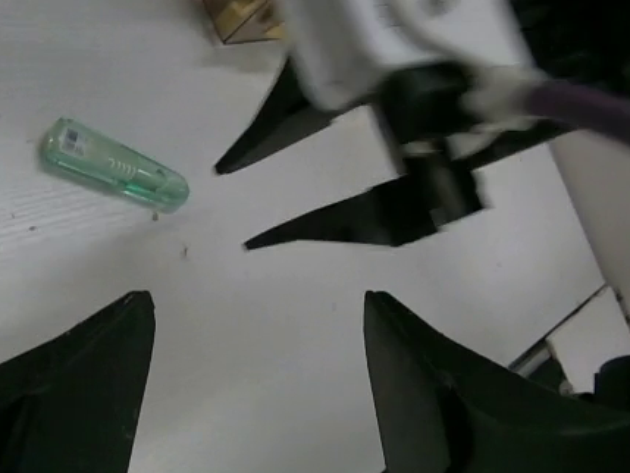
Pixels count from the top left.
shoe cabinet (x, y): not visible
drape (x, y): drape not visible
further back: the spot at (30, 147) or the spot at (176, 162): the spot at (176, 162)
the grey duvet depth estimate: no grey duvet in this image
farther item, the green tube vs the spot at (432, 37): the green tube
depth at the spot at (420, 332): 0.11 meters
